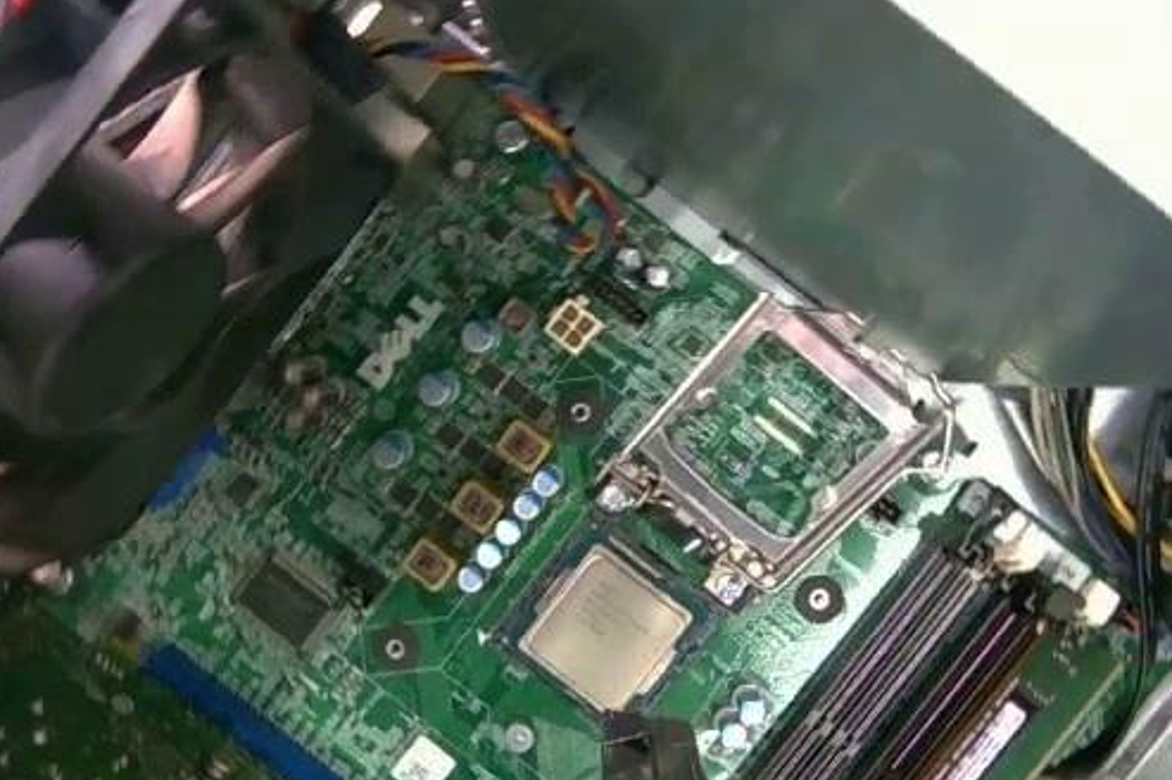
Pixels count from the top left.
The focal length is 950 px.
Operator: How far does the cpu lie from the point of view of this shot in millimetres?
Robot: ~230 millimeters
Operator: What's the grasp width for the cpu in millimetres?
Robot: ~32 millimeters
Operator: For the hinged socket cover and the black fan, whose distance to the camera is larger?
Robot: The hinged socket cover
